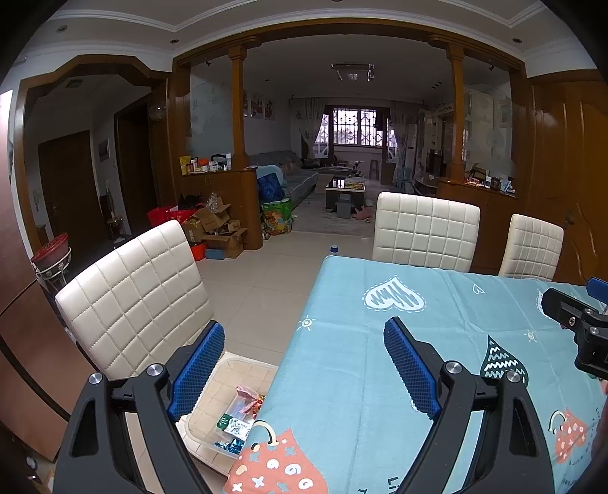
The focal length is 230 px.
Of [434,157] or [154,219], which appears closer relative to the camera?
[154,219]

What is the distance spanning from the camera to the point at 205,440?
462 millimetres

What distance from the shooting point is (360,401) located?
0.326 meters

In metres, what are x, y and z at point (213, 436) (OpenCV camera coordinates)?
(-0.254, 0.494, 0.474)

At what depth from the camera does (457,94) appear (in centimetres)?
132.3

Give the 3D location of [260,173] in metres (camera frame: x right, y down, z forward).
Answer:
(-0.547, -1.042, 2.714)

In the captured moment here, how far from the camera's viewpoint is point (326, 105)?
4.861 metres

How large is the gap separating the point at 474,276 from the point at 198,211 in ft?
7.416

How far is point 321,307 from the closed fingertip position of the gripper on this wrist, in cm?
42.0

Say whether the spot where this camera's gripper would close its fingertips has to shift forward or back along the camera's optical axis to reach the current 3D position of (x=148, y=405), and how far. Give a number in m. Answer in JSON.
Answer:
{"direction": "back", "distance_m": 0.077}

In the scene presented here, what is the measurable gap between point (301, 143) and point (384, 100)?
240.8 cm

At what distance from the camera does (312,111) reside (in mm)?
5004

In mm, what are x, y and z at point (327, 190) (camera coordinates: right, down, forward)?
(340, -1016, 3369)

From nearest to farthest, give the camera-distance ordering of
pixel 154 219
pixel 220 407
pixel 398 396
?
pixel 398 396
pixel 220 407
pixel 154 219

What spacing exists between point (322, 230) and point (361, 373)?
103.38 inches

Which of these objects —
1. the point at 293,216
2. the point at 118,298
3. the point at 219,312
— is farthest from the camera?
the point at 293,216

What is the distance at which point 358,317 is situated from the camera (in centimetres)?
50.8

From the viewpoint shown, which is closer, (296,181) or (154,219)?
(154,219)

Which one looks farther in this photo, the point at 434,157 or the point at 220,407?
the point at 434,157

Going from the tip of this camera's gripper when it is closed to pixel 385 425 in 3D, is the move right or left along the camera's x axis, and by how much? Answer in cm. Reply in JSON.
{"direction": "right", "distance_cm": 12.6}

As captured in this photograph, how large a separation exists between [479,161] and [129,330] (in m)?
2.862

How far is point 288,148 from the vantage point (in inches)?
209.69

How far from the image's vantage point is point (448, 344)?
0.410 m

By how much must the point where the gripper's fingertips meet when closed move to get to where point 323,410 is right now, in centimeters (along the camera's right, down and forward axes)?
(3.1, 20.8, 18.4)

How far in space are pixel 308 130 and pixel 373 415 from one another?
6053 mm

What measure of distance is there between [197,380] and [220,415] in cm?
65.8

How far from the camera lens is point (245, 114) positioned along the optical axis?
3334 mm
